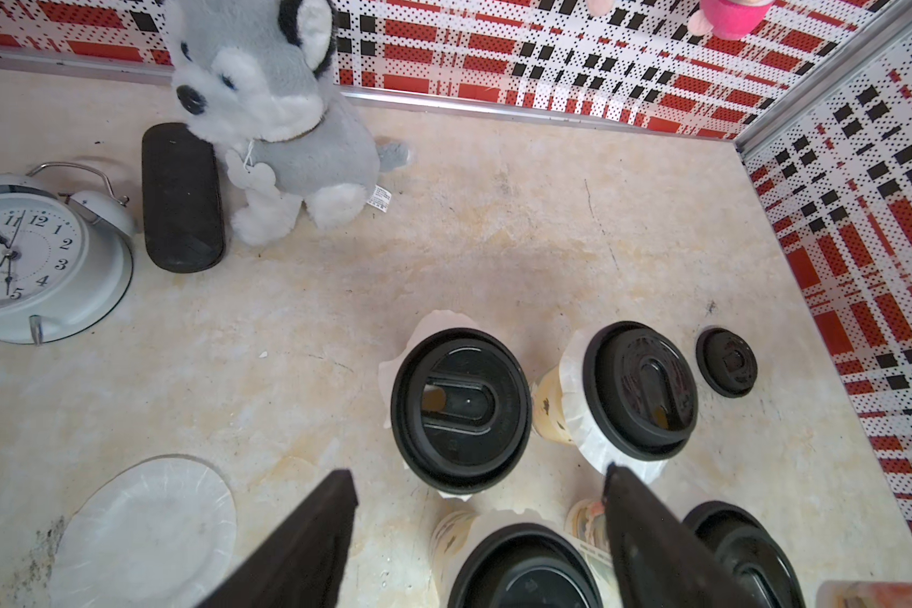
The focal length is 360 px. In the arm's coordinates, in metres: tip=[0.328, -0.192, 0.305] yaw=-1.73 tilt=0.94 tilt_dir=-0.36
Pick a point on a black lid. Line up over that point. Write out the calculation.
Black lid: at (460, 398)
Spot straight below the gripper: (419, 475)
Error right in the image: about 0.020 m
Error up in the image: about 0.039 m
Image right, in the arm's axes = (cos(yaw), sin(yaw)) = (cos(-1.73), sin(-1.73)) = (-0.159, -0.987)
Image up, in the arm's axes = (-sin(yaw), cos(yaw)) = (0.987, -0.159)
Move = error right * image right + error up * image up = 0.020 * (-0.159, -0.987) + 0.039 * (0.987, -0.159) = (0.035, -0.026) m
Target = tip + move = (0.328, -0.192) + (0.035, -0.026) = (0.363, -0.218) m
Length of the move = sqrt(0.035^2 + (-0.026)^2) = 0.044 m
Already lined up (within 0.02 m)? 0.044 >= 0.02, so no
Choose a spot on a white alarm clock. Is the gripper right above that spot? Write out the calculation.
White alarm clock: at (48, 302)
Spot straight below the gripper: (419, 475)
Error right in the image: about -0.288 m
Error up in the image: about 0.115 m
Image right, in the arm's axes = (cos(yaw), sin(yaw)) = (cos(-1.73), sin(-1.73)) = (-0.159, -0.987)
Image up, in the arm's axes = (-sin(yaw), cos(yaw)) = (0.987, -0.159)
Move = error right * image right + error up * image up = -0.288 * (-0.159, -0.987) + 0.115 * (0.987, -0.159) = (0.159, 0.266) m
Target = tip + move = (0.328, -0.192) + (0.159, 0.266) = (0.487, 0.074) m
Length of the move = sqrt(0.159^2 + 0.266^2) = 0.310 m
Lined up (within 0.02 m)? 0.310 >= 0.02, so no
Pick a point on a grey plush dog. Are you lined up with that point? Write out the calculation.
Grey plush dog: at (249, 37)
Spot straight below the gripper: (419, 475)
Error right in the image: about -0.136 m
Error up in the image: about 0.246 m
Image right, in the arm's axes = (cos(yaw), sin(yaw)) = (cos(-1.73), sin(-1.73)) = (-0.159, -0.987)
Image up, in the arm's axes = (-sin(yaw), cos(yaw)) = (0.987, -0.159)
Move = error right * image right + error up * image up = -0.136 * (-0.159, -0.987) + 0.246 * (0.987, -0.159) = (0.264, 0.095) m
Target = tip + move = (0.328, -0.192) + (0.264, 0.095) = (0.592, -0.097) m
Length of the move = sqrt(0.264^2 + 0.095^2) = 0.281 m
Lined up (within 0.02 m)? 0.281 >= 0.02, so no
